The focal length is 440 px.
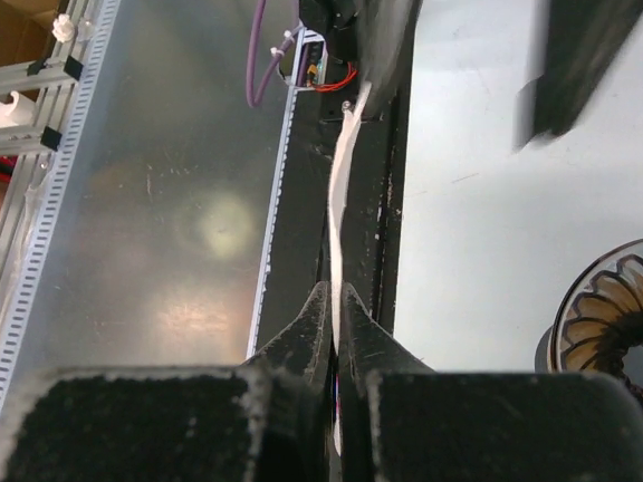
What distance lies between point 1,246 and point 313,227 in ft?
1.61

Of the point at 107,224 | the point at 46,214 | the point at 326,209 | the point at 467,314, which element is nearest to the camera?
the point at 467,314

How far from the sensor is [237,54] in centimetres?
58.6

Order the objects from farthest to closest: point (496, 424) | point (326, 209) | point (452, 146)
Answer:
point (326, 209)
point (452, 146)
point (496, 424)

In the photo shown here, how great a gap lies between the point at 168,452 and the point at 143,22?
0.78 m

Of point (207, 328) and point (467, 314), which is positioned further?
point (207, 328)

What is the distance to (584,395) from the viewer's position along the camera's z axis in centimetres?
3.2

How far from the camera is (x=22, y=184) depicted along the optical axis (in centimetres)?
66.9

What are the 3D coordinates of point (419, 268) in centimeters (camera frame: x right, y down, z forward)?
(9.5, 2.6, 41.8)

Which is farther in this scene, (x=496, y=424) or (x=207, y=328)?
(x=207, y=328)

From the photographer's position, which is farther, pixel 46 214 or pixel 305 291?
pixel 46 214

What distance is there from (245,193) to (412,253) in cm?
21.1

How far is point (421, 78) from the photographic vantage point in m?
0.48

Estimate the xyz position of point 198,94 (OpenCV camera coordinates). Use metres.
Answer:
(-0.165, -0.197, 0.591)

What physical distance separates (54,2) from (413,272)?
115.0 centimetres

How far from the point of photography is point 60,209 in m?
0.62

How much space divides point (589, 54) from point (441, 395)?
0.301ft

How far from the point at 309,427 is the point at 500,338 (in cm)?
36.8

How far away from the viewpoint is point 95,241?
22.91 inches

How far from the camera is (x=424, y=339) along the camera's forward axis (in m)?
0.40

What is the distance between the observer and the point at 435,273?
1.347ft

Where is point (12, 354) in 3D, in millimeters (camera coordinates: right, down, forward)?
(-401, 147, 577)

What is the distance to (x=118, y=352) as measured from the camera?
0.52m
